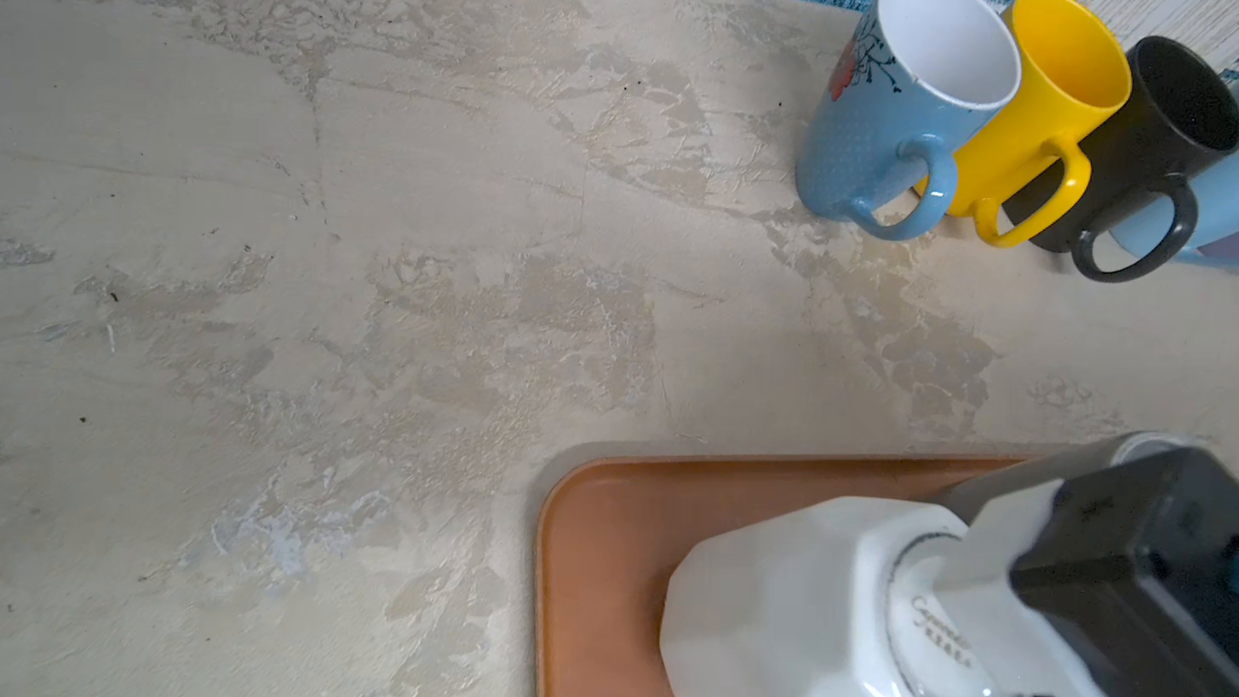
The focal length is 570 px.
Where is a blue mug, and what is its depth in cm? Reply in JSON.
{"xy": [889, 134], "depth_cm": 28.9}
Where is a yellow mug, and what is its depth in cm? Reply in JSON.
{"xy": [1076, 70], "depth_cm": 34.0}
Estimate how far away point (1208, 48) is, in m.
0.541
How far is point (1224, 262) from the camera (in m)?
0.404
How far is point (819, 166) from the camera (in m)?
0.336
